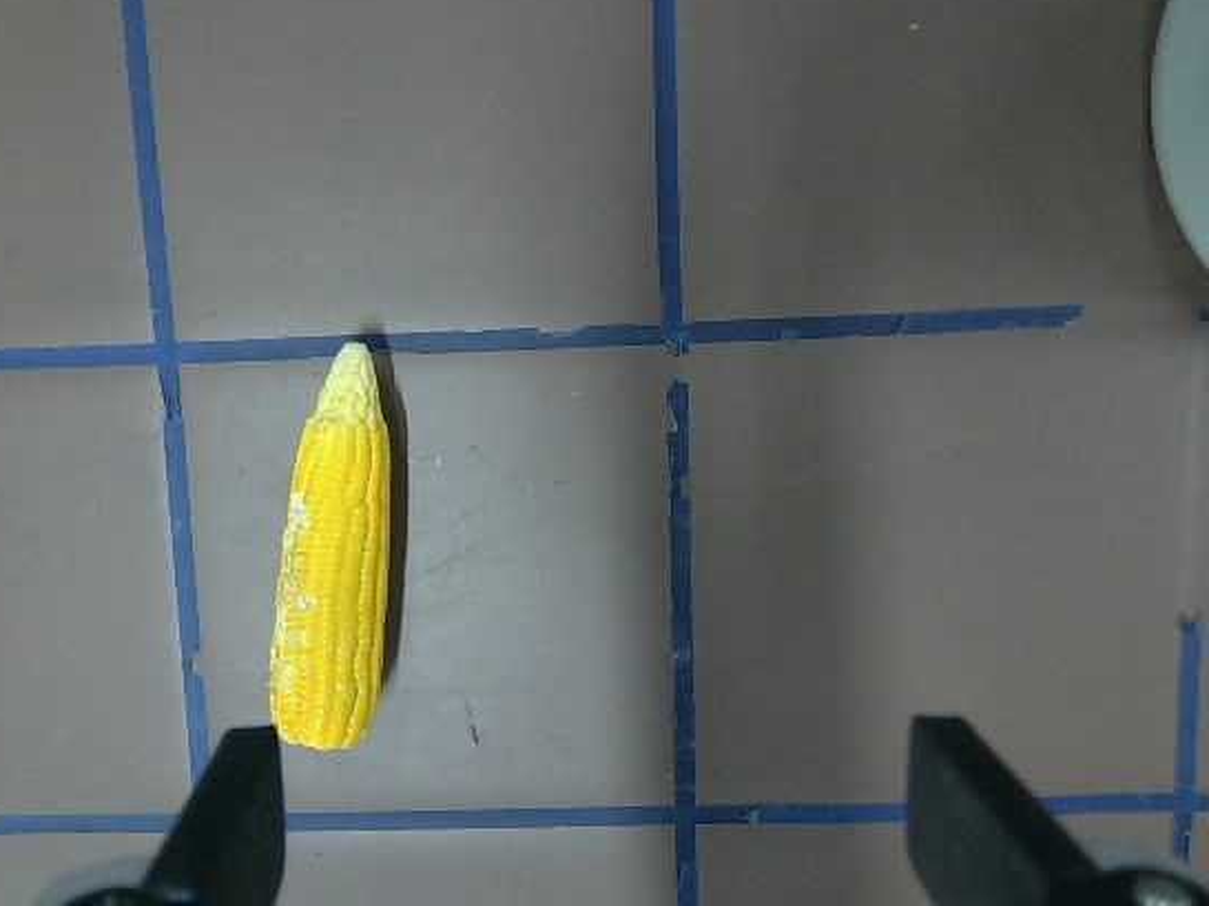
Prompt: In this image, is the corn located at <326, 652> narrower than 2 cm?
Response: No

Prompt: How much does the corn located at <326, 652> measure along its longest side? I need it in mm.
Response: Around 181 mm

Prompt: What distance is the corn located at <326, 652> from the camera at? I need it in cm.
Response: Around 45.2 cm

